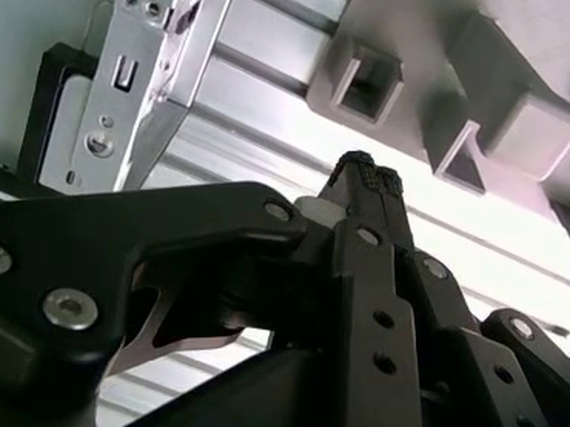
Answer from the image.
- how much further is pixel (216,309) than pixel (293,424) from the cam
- Estimated 1.4 inches.
